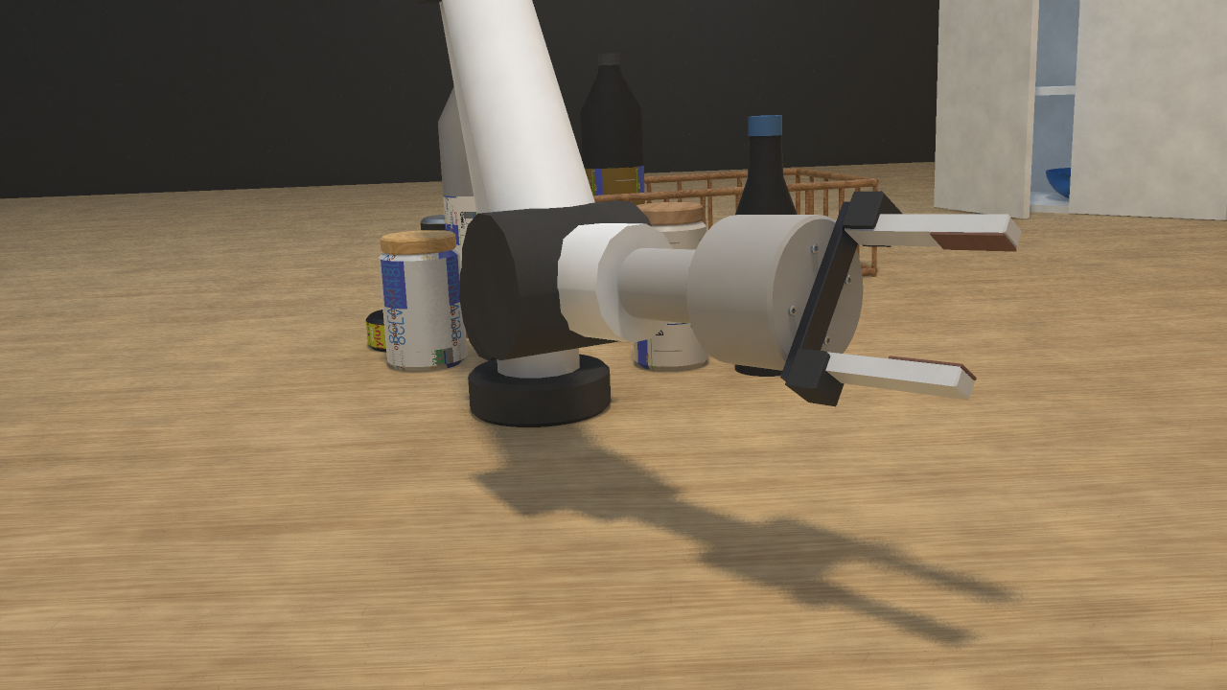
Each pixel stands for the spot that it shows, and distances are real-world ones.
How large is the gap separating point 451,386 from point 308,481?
25.4 centimetres

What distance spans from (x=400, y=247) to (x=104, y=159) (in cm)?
296.2

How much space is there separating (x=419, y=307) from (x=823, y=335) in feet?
1.903

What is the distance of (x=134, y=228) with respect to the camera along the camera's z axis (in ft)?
8.172

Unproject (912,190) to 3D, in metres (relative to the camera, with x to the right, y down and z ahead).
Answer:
(0.730, -0.378, 2.675)

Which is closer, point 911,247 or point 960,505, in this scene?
point 960,505

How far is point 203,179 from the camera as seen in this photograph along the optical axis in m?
3.582

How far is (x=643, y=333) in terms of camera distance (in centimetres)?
64.2

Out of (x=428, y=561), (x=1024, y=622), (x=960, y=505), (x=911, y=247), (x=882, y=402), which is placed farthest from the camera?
(x=911, y=247)

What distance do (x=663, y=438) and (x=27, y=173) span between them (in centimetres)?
342.2

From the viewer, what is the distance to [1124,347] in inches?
41.28

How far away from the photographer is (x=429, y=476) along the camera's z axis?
2.501 ft

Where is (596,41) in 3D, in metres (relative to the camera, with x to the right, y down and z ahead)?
(-0.054, -0.972, 3.506)

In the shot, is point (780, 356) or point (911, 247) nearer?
point (780, 356)

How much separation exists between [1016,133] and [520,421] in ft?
4.853

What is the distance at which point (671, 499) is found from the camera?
70.1 centimetres

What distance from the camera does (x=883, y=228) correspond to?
52.7 cm

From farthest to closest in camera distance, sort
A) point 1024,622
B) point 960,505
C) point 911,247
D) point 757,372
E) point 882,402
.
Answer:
point 911,247 > point 757,372 > point 882,402 > point 960,505 > point 1024,622

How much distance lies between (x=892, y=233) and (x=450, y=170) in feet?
2.376

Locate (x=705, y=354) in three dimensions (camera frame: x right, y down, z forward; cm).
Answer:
(8.6, 0.9, 103.4)

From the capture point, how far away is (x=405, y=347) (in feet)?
3.454

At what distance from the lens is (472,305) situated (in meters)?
0.693
